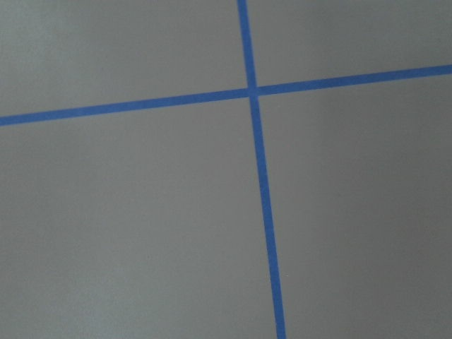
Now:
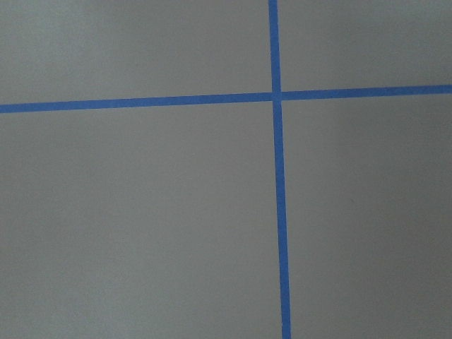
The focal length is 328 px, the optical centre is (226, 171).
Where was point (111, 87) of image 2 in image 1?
[78, 95]
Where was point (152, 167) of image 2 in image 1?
[129, 175]
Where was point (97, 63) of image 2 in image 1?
[62, 71]
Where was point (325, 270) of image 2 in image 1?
[315, 268]
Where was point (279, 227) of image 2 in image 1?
[265, 227]
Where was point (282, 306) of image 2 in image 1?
[275, 307]
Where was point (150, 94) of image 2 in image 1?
[120, 99]
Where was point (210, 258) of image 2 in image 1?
[197, 264]
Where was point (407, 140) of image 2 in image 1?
[392, 127]
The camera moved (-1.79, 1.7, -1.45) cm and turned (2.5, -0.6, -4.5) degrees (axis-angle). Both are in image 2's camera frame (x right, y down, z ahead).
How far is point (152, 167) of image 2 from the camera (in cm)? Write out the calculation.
Match in image 1: (129, 175)
Lens distortion: small
With the camera's turn undone = (129, 175) rotated by (-2.5, 0.6, 4.5) degrees = (132, 182)
Parallax in x = 132 − 152 = -20 px
Pixels from centre = 132 − 226 = -94 px
Depth = (focal length × move right − pixels from centre × move ahead) ÷ parallax = (328 × (-1.79) − (-94) × (-1.45)) ÷ (-20) = (-587.12 − 136.3) ÷ (-20) = -723.42 ÷ (-20) = 36.2 cm
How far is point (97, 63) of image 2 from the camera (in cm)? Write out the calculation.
Match in image 1: (62, 71)
Lens distortion: small
With the camera's turn undone = (62, 71) rotated by (-2.5, 0.6, 4.5) degrees = (76, 75)
Parallax in x = 76 − 97 = -21 px
Pixels from centre = 76 − 226 = -150 px
Depth = (focal length × move right − pixels from centre × move ahead) ÷ parallax = (328 × (-1.79) − (-150) × (-1.45)) ÷ (-21) = (-587.12 − 217.5) ÷ (-21) = -804.62 ÷ (-21) = 38.3 cm
